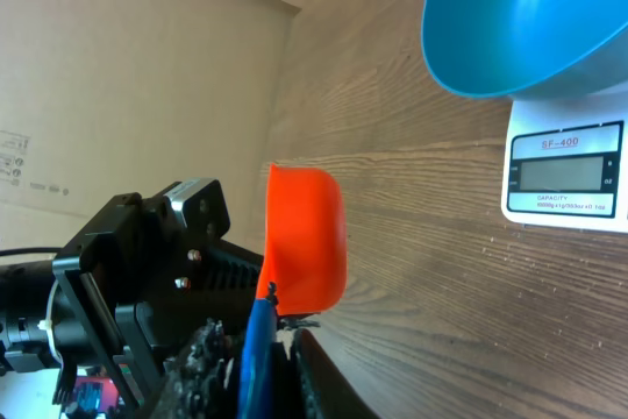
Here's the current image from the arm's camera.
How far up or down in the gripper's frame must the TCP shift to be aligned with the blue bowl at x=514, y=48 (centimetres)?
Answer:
6.4 cm up
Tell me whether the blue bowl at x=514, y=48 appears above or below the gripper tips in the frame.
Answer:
above
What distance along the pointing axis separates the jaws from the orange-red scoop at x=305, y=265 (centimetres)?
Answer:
about 5.1 cm
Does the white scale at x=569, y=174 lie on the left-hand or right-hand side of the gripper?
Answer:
right
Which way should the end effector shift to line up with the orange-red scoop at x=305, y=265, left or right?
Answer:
right
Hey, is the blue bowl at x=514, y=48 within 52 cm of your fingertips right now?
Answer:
yep
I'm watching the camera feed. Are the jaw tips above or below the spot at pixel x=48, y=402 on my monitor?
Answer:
above
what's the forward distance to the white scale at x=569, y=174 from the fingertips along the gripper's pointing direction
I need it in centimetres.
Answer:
about 15.5 cm
